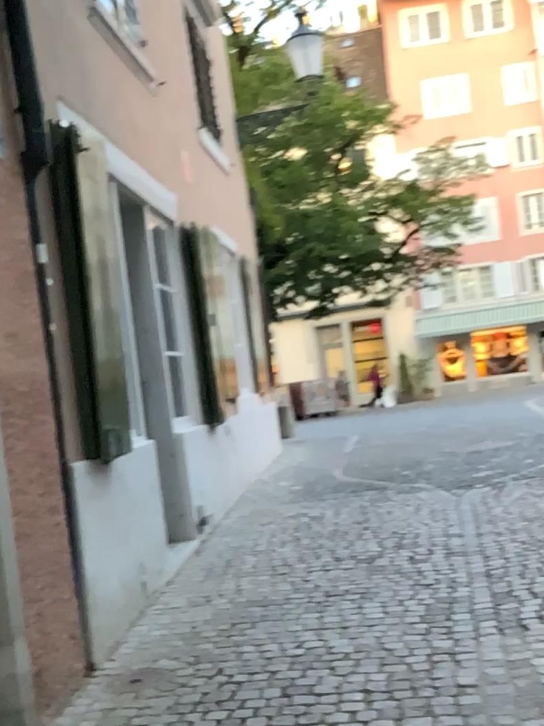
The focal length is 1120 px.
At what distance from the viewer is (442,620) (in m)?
4.66

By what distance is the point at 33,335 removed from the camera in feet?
14.5

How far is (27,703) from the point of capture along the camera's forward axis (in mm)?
3977

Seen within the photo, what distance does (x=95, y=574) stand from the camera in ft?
16.0

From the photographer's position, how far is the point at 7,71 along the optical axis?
4508 mm

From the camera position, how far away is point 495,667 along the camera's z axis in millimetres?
4000

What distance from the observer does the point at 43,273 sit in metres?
4.63
